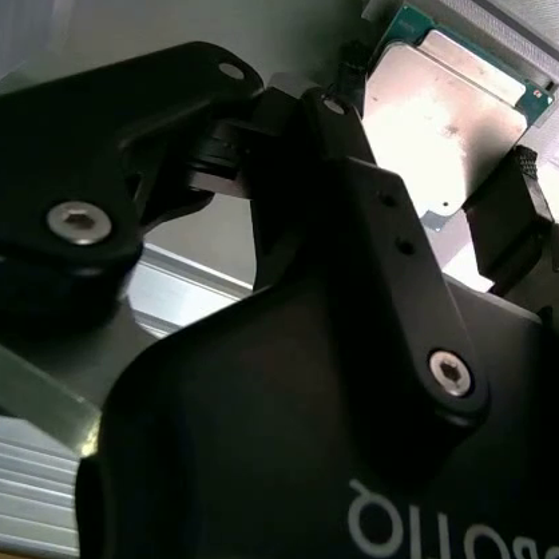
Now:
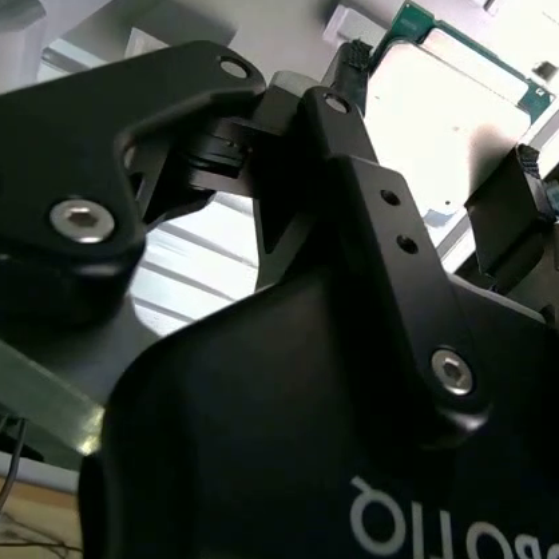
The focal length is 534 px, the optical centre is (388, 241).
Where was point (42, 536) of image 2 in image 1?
out of view
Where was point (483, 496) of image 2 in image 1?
on the gripper
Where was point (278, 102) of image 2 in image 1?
on the gripper
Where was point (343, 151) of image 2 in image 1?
on the gripper
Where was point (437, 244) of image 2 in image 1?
hidden
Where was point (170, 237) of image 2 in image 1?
hidden
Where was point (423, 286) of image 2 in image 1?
on the gripper
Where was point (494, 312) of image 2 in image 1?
on the gripper
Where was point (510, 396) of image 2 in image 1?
on the gripper
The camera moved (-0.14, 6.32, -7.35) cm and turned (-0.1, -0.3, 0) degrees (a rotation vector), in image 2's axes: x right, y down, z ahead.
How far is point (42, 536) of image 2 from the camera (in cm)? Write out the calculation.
In image 1: out of view, so can't triangulate
Depth ≈ 96.4 cm
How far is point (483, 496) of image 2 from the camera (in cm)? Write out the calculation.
In image 1: it moves with the camera, so can't triangulate
Depth ≈ 6.7 cm
